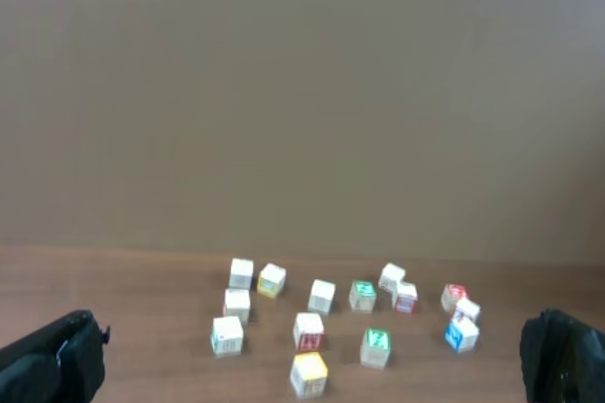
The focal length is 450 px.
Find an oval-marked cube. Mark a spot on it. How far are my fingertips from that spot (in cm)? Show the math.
Where the fingertips would meet: pixel (315, 334), depth ≈ 9.5 cm
Oval-marked cube: pixel (377, 337), depth ≈ 55.4 cm
Forward = object depth − fingertip depth = 55.4 − 9.5 = 45.9 cm
Right of the fingertips ≈ 7.3 cm
Down from the fingertips ≈ 16.7 cm
Straight-line distance = √(forward² + right² + down²) = √(45.9² + 7.3² + 16.7²) = 49.4 cm
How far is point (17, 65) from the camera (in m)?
0.527
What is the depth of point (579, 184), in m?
0.824
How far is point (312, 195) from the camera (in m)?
0.701
